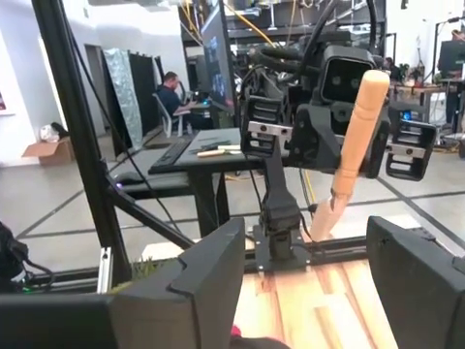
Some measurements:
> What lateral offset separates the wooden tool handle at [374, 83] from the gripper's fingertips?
48 millimetres right.
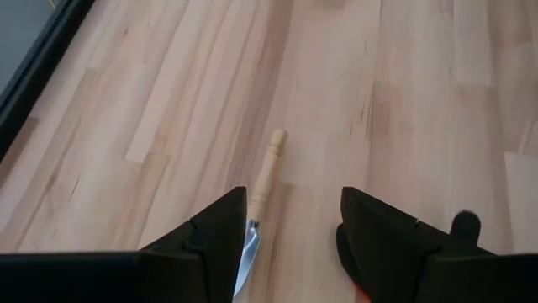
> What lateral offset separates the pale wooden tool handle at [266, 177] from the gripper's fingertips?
16 millimetres left.
